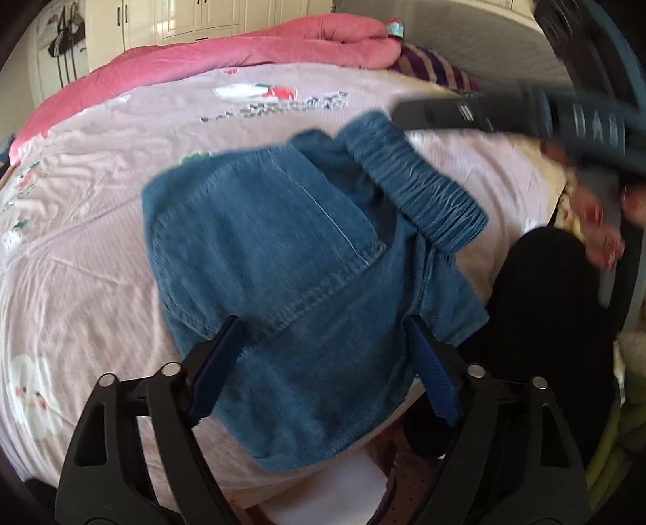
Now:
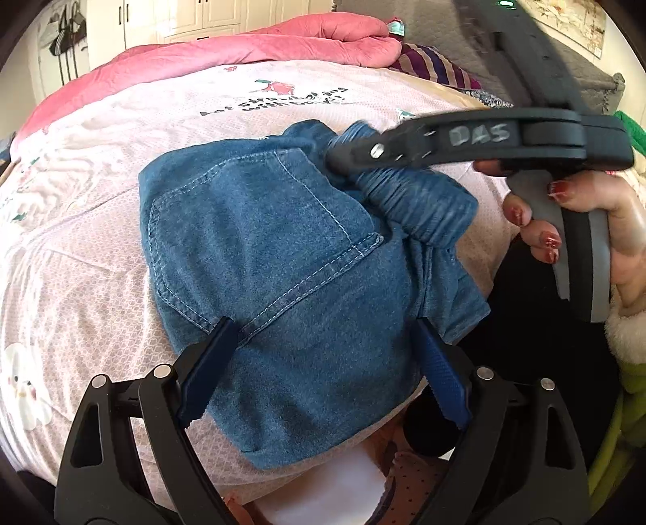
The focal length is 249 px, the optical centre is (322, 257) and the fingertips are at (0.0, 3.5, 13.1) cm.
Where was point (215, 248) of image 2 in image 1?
[219, 260]
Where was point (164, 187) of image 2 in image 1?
[167, 202]
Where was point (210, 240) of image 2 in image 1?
[215, 253]
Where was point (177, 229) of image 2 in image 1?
[181, 242]
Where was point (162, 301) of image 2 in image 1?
[169, 314]
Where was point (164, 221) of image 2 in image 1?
[168, 235]
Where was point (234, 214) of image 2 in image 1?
[237, 226]
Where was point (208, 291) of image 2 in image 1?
[214, 303]
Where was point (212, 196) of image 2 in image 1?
[215, 209]
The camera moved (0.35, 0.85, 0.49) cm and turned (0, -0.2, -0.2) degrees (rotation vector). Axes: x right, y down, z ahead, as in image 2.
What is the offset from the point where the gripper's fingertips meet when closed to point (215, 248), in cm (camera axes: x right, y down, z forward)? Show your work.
Match in image 1: (219, 260)
Lens distortion: too large to triangulate
Depth by eye: about 11.9 cm
Right of the camera: about -5.5 cm
Down from the camera: about -0.5 cm
From the fingertips = (right, down, depth) - fingertips = (-5.5, -0.5, 11.9) - (0.0, 3.5, 13.1) = (-5.5, -4.0, -1.2) cm
Would closing now pinch that exact spot? no
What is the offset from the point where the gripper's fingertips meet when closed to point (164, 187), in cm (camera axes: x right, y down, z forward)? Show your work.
Match in image 1: (167, 202)
Lens distortion: too large to triangulate
Depth by eye: about 13.0 cm
Right of the camera: about -10.0 cm
Down from the camera: about -4.4 cm
From the fingertips = (right, down, depth) - fingertips = (-10.0, -4.4, 13.0) - (0.0, 3.5, 13.1) = (-10.0, -7.9, -0.1) cm
Would closing now pinch that exact spot? no
